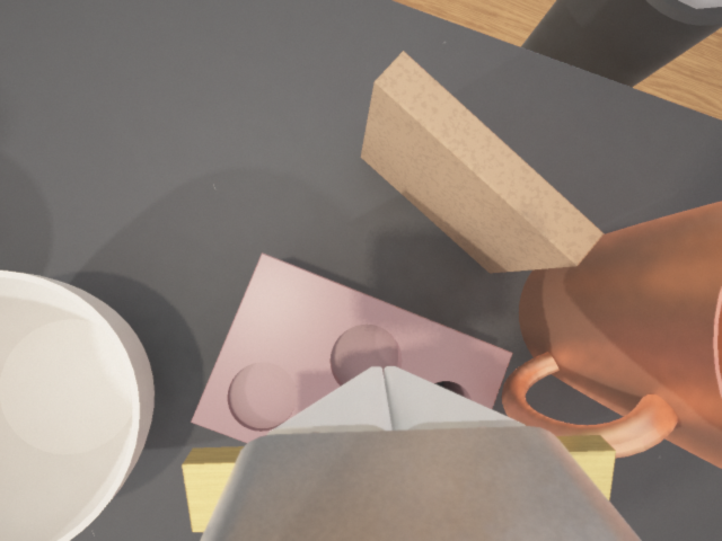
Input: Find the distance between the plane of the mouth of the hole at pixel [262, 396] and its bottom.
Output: 0.3 cm.
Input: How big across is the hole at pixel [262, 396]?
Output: 2.9 cm.
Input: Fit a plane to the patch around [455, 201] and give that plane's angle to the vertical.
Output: 0°.
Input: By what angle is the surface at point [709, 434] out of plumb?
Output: 1°.
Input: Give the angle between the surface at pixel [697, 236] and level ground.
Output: 89°.
